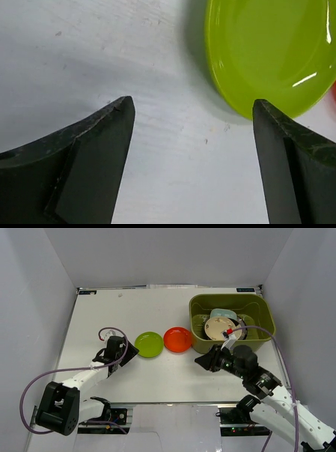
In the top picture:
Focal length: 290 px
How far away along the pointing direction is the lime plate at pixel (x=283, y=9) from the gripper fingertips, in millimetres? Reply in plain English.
The lime plate at pixel (x=283, y=9) lies ahead of the gripper tips, along the gripper axis, by 90 millimetres.
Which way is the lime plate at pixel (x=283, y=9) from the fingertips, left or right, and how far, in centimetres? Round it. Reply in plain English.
To line the gripper up with the lime plate at pixel (x=283, y=9), it needs to move 6 centimetres to the right.
